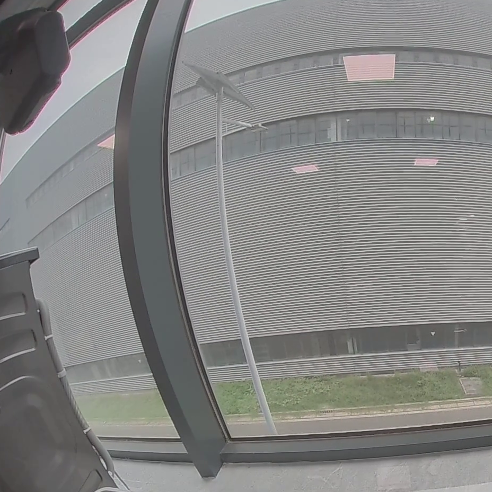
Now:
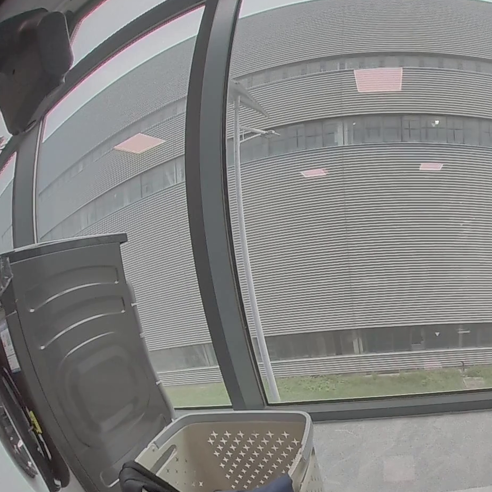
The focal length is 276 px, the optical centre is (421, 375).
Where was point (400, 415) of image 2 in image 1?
[387, 455]
